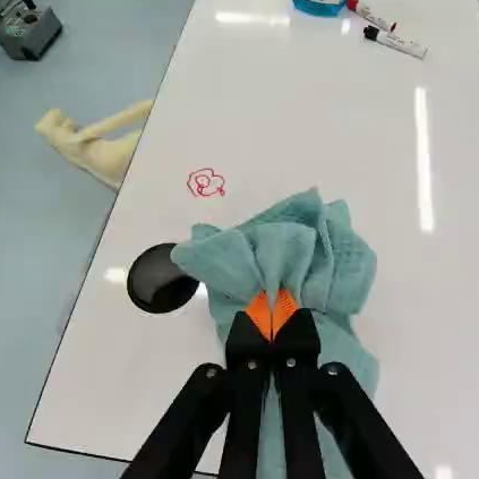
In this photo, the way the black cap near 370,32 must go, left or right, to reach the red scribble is left.
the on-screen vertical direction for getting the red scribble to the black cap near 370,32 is up
